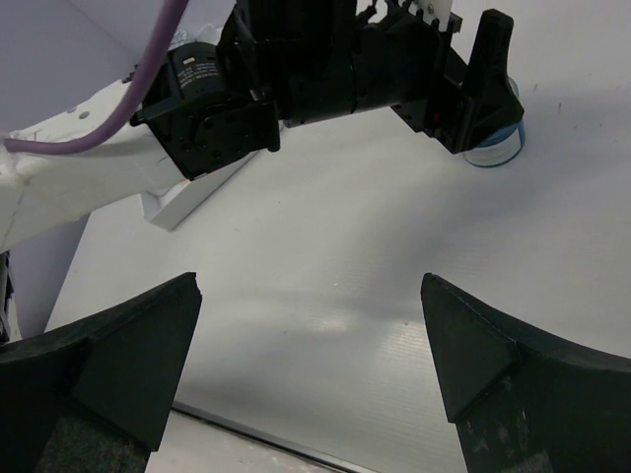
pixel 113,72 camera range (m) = 0.89
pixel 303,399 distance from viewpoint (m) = 0.41
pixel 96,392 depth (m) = 0.08
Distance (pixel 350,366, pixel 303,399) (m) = 0.06
